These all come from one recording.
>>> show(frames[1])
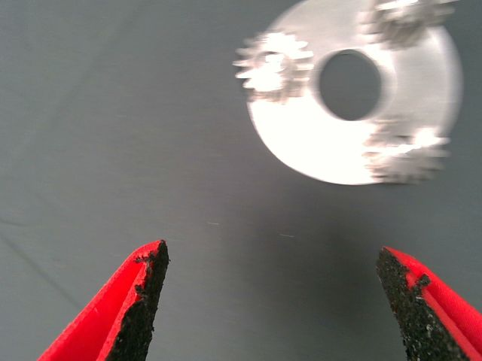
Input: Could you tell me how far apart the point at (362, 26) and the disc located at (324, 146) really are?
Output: approx 0.088 metres
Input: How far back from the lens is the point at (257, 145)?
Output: I'd say 0.211 metres.
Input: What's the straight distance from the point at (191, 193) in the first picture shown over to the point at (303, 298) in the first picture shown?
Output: Around 0.108 metres.
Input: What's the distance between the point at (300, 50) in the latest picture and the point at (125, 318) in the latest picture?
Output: Approximately 0.197 metres.
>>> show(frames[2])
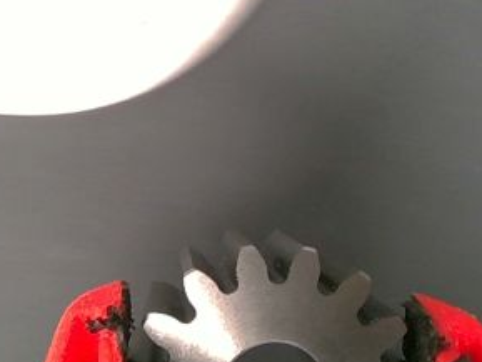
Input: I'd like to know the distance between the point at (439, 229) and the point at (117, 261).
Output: It's about 0.084 metres.
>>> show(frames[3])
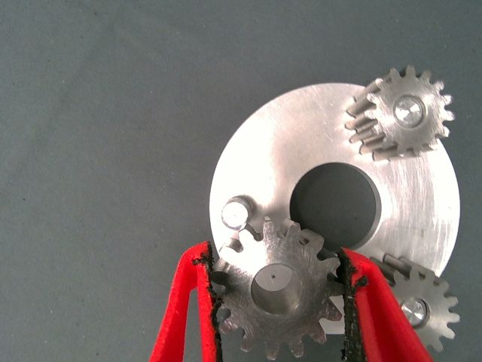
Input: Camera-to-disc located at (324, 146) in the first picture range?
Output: The depth is 0.202 metres.
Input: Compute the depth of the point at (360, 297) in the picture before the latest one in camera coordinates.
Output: Close to 0.089 metres.
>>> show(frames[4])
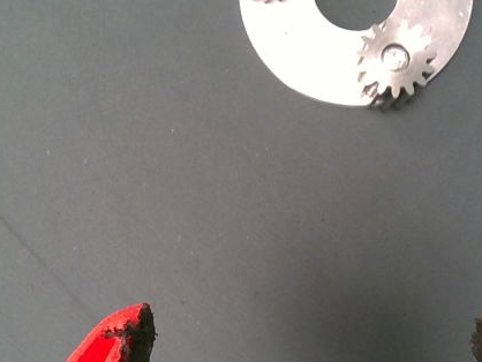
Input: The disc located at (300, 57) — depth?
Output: It's roughly 0.268 metres from the lens.
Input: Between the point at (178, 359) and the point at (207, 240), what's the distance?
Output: My estimate is 0.072 metres.
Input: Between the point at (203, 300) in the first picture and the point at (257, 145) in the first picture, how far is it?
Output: My estimate is 0.117 metres.
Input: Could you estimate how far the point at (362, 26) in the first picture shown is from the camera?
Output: Roughly 0.201 metres from the viewpoint.
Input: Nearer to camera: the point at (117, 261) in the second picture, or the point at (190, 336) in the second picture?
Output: Looks like the point at (190, 336) in the second picture.
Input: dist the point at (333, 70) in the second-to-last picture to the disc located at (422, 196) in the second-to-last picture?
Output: 0.085 metres or so.
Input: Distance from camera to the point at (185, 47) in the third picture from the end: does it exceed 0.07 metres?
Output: Yes.
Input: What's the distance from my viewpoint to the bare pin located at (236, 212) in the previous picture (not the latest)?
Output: Maybe 0.132 metres.
